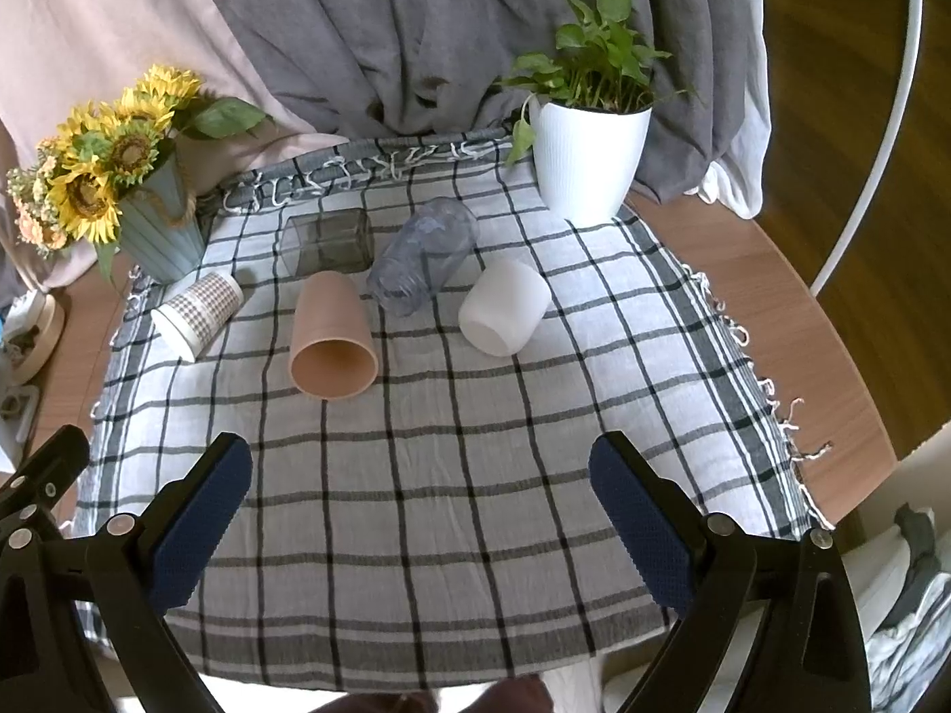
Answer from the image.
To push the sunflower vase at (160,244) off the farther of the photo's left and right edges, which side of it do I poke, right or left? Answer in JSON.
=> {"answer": "left"}
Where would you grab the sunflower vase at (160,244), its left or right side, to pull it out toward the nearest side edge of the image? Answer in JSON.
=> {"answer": "left"}
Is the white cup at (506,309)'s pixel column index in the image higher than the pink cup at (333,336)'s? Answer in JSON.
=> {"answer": "yes"}
